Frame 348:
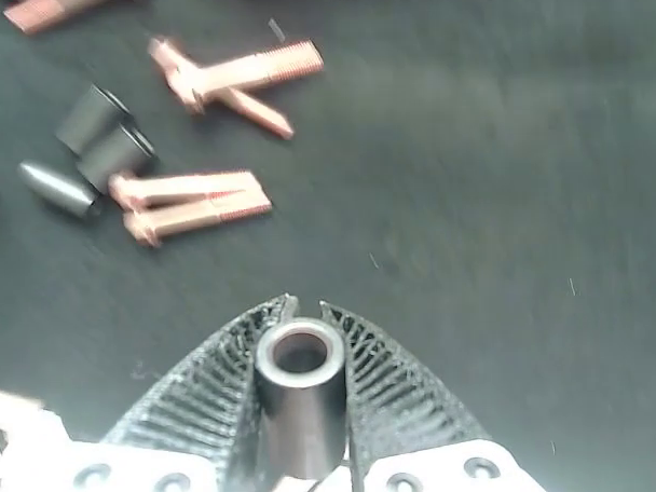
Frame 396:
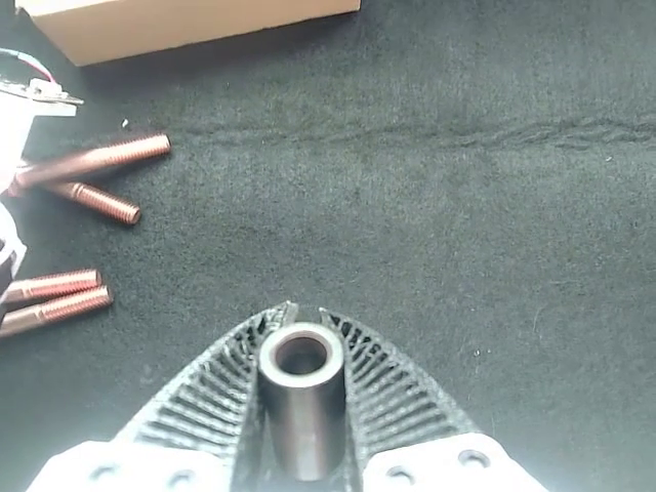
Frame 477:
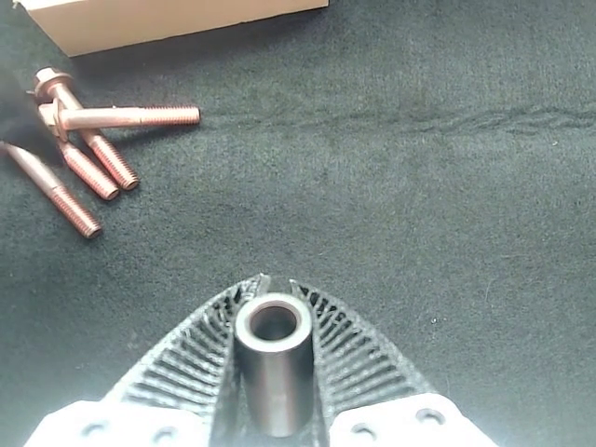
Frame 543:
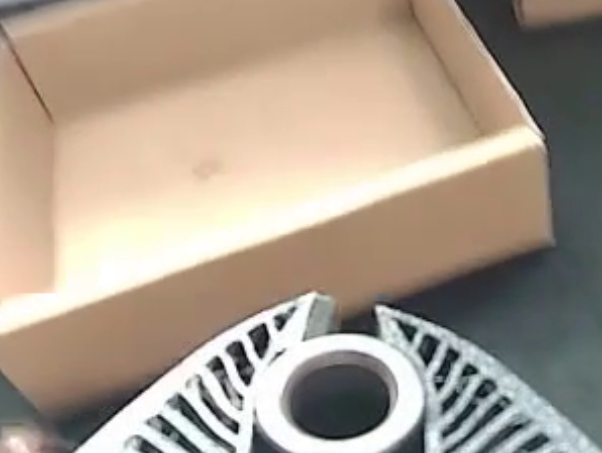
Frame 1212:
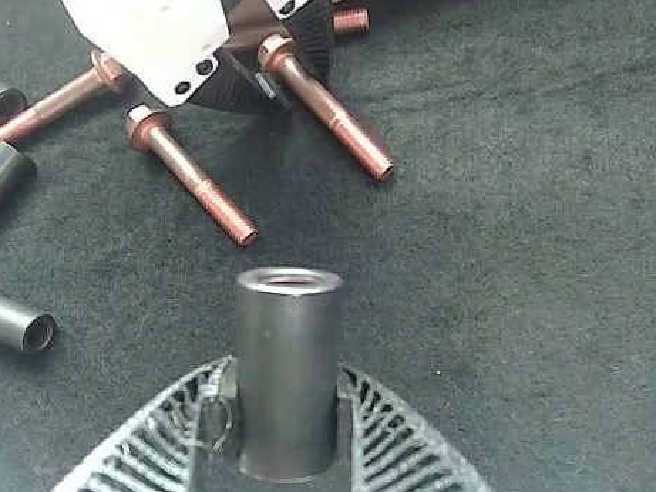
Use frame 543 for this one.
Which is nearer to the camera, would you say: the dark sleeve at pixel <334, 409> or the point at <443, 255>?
Going with the dark sleeve at pixel <334, 409>.
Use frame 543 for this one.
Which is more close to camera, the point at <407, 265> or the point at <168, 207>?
The point at <407, 265> sits closer.
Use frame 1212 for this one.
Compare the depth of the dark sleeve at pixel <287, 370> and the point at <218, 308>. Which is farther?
I think the point at <218, 308>.
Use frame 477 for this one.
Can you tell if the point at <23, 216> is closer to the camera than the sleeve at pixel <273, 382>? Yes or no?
No
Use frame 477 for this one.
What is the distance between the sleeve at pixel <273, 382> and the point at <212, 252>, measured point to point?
Estimated: 0.127 m.
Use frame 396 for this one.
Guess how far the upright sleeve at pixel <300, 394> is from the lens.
I'd estimate 0.099 m.
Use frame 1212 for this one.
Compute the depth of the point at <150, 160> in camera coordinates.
The camera is 0.286 m from the point at <150, 160>.
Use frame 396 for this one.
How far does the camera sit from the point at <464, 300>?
It's roughly 0.223 m from the lens.
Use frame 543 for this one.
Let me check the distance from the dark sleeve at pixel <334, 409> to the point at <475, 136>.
approx 0.201 m
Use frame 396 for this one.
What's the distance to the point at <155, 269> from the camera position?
About 0.222 m from the camera.
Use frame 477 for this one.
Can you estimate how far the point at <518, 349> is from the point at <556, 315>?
I get 0.028 m.
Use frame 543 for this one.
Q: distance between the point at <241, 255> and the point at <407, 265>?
0.047 m
